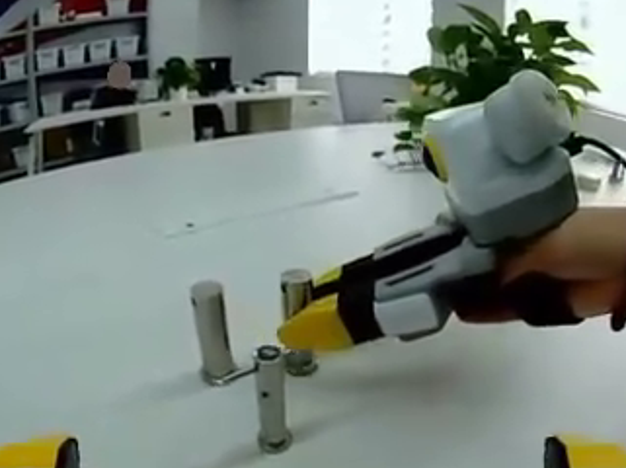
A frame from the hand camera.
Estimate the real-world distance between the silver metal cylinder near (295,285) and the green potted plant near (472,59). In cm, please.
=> 76.5 cm
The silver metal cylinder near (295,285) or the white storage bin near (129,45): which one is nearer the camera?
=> the silver metal cylinder
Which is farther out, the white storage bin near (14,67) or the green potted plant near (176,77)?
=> the white storage bin
